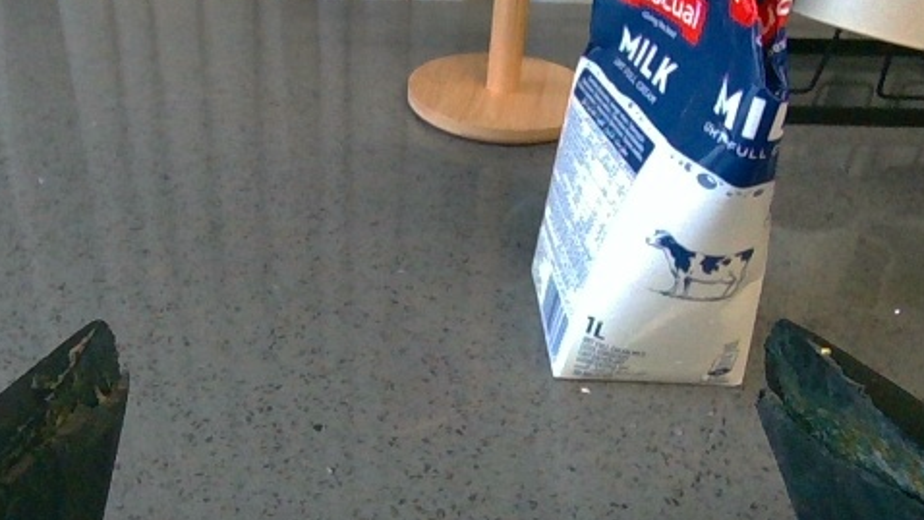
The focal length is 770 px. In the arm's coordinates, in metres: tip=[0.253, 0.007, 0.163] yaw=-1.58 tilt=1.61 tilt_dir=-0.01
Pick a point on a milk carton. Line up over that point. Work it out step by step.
Milk carton: at (679, 101)
Going straight down, the gripper lands: below the picture
Error right in the picture ~ 0.094 m
Error up in the picture ~ 0.146 m
Picture right, in the arm's axes = (cos(yaw), sin(yaw)) = (cos(-1.58), sin(-1.58)) = (-0.009, -1.000)
Picture up, in the arm's axes = (-sin(yaw), cos(yaw)) = (1.000, -0.009)
Move = error right * picture right + error up * picture up = 0.094 * (-0.009, -1.000) + 0.146 * (1.000, -0.009) = (0.145, -0.095) m
New position = tip + move = (0.253, 0.007) + (0.145, -0.095) = (0.398, -0.088) m
Distance to move = sqrt(0.145**2 + (-0.095)**2) = 0.173 m
Lined up before moving (within 0.02 m)? 0.173 >= 0.02, so no
